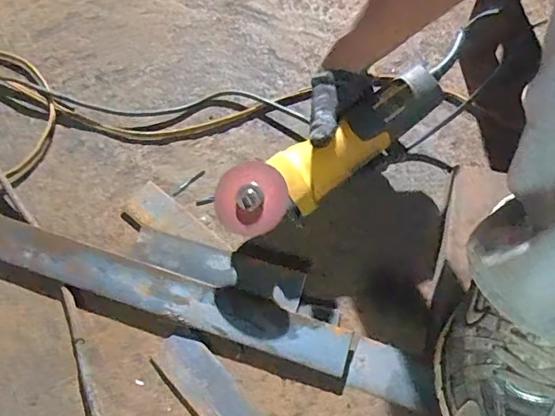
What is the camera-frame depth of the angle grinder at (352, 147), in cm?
54.4
